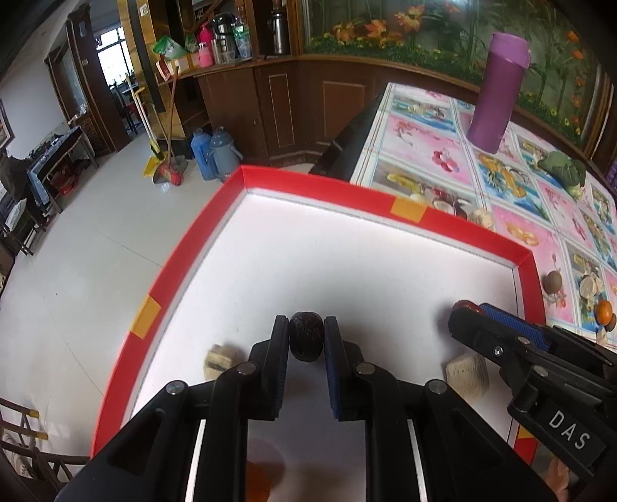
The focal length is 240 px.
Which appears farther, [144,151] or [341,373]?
[144,151]

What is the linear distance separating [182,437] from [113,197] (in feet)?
7.815

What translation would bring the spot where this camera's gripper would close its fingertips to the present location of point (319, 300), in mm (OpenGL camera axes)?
(8, 11, -14)

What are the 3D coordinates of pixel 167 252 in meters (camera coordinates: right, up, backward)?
(-0.780, 0.050, -1.183)

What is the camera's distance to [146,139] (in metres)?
2.236

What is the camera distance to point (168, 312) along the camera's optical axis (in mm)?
134

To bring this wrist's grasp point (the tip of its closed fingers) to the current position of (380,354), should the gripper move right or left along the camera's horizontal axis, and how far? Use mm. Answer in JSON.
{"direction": "right", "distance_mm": 43}

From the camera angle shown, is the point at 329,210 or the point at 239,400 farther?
the point at 329,210

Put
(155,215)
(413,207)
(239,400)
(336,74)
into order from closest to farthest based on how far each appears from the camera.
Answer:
(239,400)
(413,207)
(336,74)
(155,215)

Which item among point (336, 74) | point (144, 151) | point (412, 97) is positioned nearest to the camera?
point (412, 97)

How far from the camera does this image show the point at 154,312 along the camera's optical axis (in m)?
0.121

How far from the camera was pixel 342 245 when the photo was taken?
16.7 centimetres

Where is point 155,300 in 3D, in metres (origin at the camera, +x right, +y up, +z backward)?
(-0.091, -0.023, -0.121)

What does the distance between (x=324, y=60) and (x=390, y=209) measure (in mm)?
1220

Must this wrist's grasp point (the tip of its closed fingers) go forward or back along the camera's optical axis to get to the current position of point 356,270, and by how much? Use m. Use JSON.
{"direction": "forward", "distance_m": 0.025}

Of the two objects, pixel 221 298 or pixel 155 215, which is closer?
pixel 221 298

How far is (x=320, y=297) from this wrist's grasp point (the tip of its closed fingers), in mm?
22

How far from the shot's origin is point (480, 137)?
26.9 centimetres

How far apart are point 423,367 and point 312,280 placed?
90mm

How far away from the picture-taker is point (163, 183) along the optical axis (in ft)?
5.141

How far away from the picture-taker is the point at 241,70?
0.920 meters

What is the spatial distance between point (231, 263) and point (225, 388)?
10.4 centimetres

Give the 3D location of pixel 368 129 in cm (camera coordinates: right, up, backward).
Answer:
(8.2, 17.5, -27.5)

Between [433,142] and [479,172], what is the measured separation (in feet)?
0.259

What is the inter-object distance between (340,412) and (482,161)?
0.375 m

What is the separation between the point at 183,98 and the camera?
4.271ft

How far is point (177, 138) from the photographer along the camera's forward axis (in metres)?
1.532
